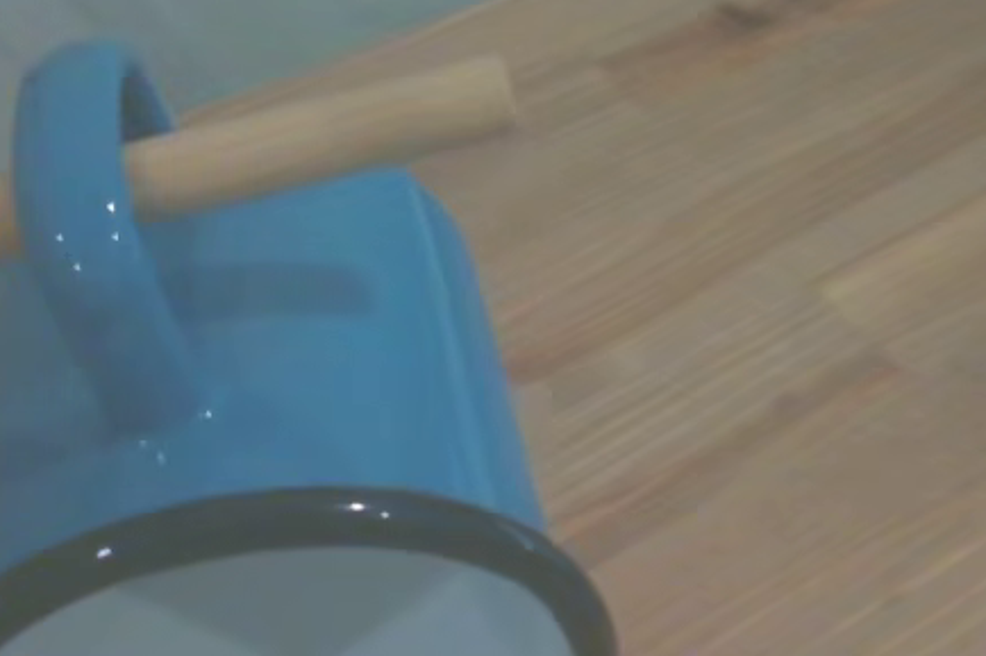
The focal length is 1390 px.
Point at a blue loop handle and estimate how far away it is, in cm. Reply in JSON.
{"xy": [85, 101], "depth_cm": 15.8}
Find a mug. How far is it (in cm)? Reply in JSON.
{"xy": [246, 509], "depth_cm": 14.7}
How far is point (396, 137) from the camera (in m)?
0.158
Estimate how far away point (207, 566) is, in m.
0.150
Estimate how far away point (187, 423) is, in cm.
15.7
